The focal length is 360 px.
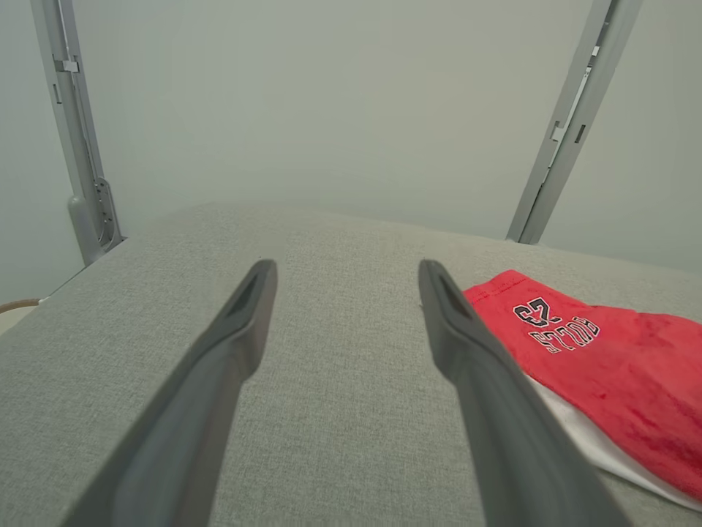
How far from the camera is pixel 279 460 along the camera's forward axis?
213 mm

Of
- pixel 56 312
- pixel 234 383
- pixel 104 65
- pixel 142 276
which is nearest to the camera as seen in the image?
pixel 234 383

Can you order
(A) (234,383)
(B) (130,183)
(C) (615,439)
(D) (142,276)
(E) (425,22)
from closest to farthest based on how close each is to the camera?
(A) (234,383)
(C) (615,439)
(D) (142,276)
(E) (425,22)
(B) (130,183)

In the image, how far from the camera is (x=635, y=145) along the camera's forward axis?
2.271 feet

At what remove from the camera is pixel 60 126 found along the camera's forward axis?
24.81 inches

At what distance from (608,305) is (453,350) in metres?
0.39

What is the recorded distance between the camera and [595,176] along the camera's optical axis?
0.73m

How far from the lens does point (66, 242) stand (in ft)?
2.30

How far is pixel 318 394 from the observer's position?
0.820 ft

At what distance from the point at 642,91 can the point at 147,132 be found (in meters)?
0.99

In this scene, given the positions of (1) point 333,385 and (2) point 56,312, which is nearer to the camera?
(1) point 333,385

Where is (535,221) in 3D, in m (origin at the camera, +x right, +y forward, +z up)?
(0.403, 0.798, 0.093)

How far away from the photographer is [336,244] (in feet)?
1.39

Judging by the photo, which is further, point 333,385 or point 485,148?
point 485,148

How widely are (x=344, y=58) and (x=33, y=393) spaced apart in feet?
2.22

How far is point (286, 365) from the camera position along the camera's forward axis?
266 mm

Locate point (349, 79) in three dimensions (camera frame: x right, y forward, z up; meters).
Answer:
(-0.003, 0.677, 0.356)

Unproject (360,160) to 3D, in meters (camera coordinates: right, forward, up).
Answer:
(0.019, 0.758, 0.220)

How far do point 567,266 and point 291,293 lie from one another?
0.35 m

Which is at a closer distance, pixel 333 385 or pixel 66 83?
pixel 333 385

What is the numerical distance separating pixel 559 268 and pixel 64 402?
1.655ft

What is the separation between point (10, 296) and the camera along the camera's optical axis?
1.928ft

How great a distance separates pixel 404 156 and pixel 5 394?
0.70 metres
